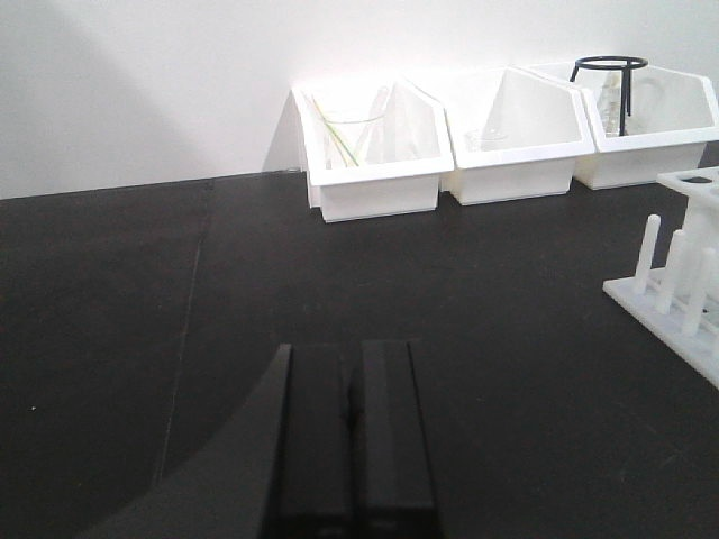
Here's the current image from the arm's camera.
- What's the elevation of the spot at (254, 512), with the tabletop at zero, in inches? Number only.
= 7.8
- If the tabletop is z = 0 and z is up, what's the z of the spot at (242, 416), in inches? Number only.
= 7.5
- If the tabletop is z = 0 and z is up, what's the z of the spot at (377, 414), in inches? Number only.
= 7.5
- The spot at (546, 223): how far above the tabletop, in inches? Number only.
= 0.0
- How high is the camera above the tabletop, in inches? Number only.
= 10.0
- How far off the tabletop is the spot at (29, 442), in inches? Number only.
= 0.0
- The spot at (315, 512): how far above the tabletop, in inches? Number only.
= 7.5
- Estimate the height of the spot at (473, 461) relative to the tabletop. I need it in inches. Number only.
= 7.5
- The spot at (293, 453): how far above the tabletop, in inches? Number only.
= 7.5
